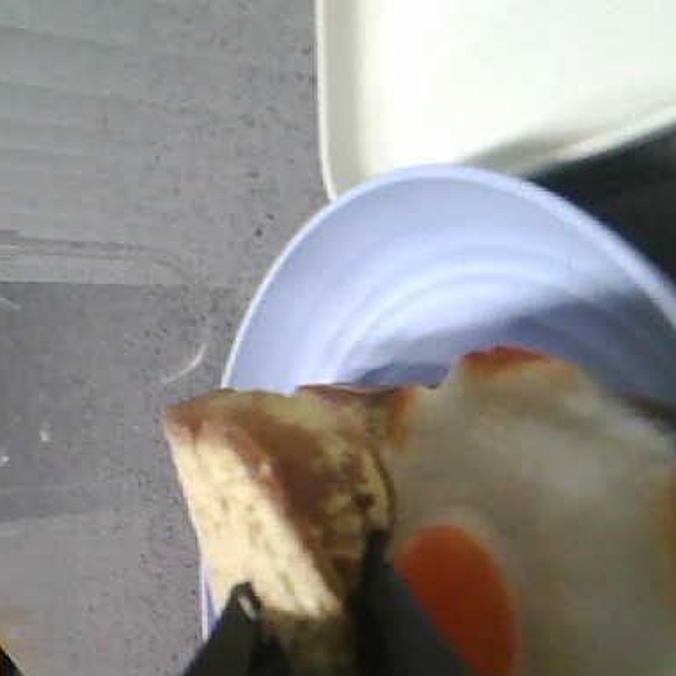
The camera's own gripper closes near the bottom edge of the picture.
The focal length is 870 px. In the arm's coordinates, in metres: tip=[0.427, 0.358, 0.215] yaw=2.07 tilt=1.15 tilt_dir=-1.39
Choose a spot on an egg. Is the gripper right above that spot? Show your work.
Egg: at (558, 586)
Going straight down, the gripper lands at: (674, 576)
Gap right in the picture ≈ 0.015 m (measured in the arm's xy plane; from this camera angle, the point appears left of the landing spot)
Gap up in the picture ≈ 0.008 m
Picture right, in the arm's axes = (cos(yaw), sin(yaw)) = (cos(2.07), sin(2.07)) = (-0.479, 0.878)
Picture up, in the arm's axes = (-sin(yaw), cos(yaw)) = (-0.878, -0.479)
Move = gap right * picture right + gap up * picture up = 0.015 * (-0.479, 0.878) + 0.008 * (-0.878, -0.479) = (-0.014, 0.009) m
Goal = tip + move = (0.427, 0.358) + (-0.014, 0.009) = (0.413, 0.367) m
Distance to move = sqrt((-0.014)^2 + 0.009^2) = 0.017 m
Lined up (within 0.02 m)? 0.017 < 0.02, so yes
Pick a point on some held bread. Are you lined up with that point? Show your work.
Held bread: at (275, 508)
Going straight down, the gripper lands at: (674, 576)
Gap right in the picture ≈ 0.016 m (measured in the arm's xy plane; from this camera angle, the point appears left of the landing spot)
Gap up in the picture ≈ 0.022 m
Picture right, in the arm's axes = (cos(yaw), sin(yaw)) = (cos(2.07), sin(2.07)) = (-0.479, 0.878)
Picture up, in the arm's axes = (-sin(yaw), cos(yaw)) = (-0.878, -0.479)
Move = gap right * picture right + gap up * picture up = 0.016 * (-0.479, 0.878) + 0.022 * (-0.878, -0.479) = (-0.027, 0.004) m
Goal = tip + move = (0.427, 0.358) + (-0.027, 0.004) = (0.400, 0.362) m
Distance to move = sqrt((-0.027)^2 + 0.004^2) = 0.027 m
Lined up (within 0.02 m)? 0.027 >= 0.02, so no
